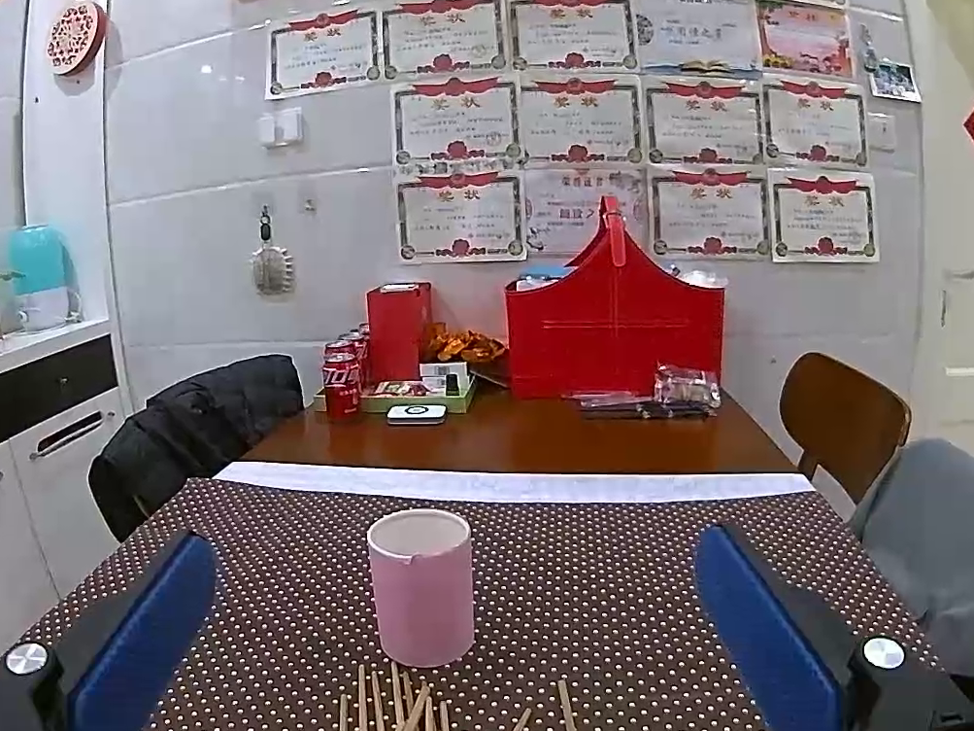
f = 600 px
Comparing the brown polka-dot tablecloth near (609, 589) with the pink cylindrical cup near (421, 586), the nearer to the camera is the pink cylindrical cup.
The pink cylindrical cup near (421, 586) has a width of 7.7 cm.
